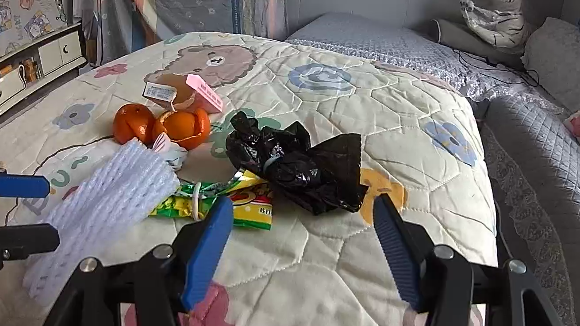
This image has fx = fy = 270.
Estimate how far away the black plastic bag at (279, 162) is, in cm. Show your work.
Actual size: about 11.1 cm
Edge pixels: (226, 152), (360, 178)
Size in the image = sqrt((360 - 226)^2 + (178 - 152)^2) = 136 px
Distance = focal length * actual size / size in the image = 270 * 11.1 / 136 = 22.0 cm
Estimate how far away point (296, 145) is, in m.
0.240
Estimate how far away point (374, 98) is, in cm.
38.7
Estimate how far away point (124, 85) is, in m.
0.394
